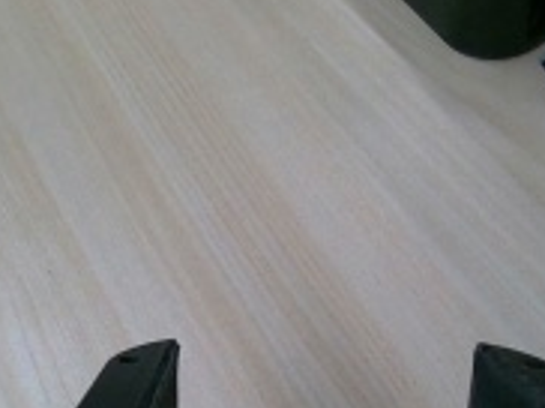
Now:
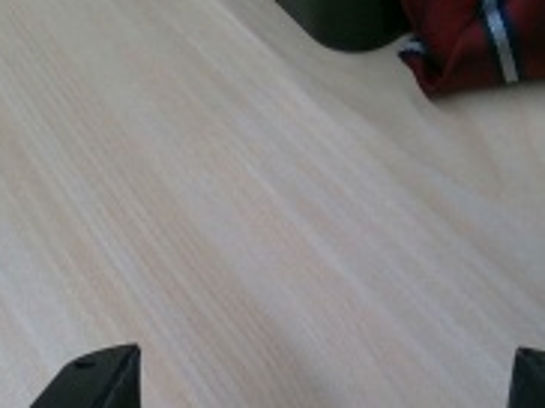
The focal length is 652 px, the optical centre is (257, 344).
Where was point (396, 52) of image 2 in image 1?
[540, 60]
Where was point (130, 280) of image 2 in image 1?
[246, 298]
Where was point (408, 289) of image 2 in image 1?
out of view
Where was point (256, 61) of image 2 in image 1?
[383, 68]
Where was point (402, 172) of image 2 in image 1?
[543, 193]
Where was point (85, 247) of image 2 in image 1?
[200, 261]
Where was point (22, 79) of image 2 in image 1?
[139, 83]
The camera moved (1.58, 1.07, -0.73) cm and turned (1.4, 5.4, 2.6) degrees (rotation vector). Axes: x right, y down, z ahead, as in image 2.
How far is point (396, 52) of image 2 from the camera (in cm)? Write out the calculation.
Match in image 1: (540, 60)
Lens distortion: small
Corrected for the turn = (540, 60) rotated by (-1.4, -5.4, -2.6) degrees = (455, 77)
Disparity in x = 455 - 396 = 59 px
Pixels from centre = 455 - 257 = 198 px
Depth = (focal length * move right - pixels from centre * move ahead) / disparity = (652 * 1.58 - 198 * (-0.73)) / 59 = (1030.16 - (-144.54)) / 59 = 1174.7 / 59 = 19.9 cm
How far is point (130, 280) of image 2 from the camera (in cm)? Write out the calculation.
Match in image 1: (246, 298)
Lens distortion: small
Corrected for the turn = (246, 298) rotated by (-1.4, -5.4, -2.6) degrees = (183, 316)
Disparity in x = 183 - 130 = 53 px
Pixels from centre = 183 - 257 = -74 px
Depth = (focal length * move right - pixels from centre * move ahead) / disparity = (652 * 1.58 - (-74) * (-0.73)) / 53 = (1030.16 - 54.02) / 53 = 976.14 / 53 = 18.4 cm
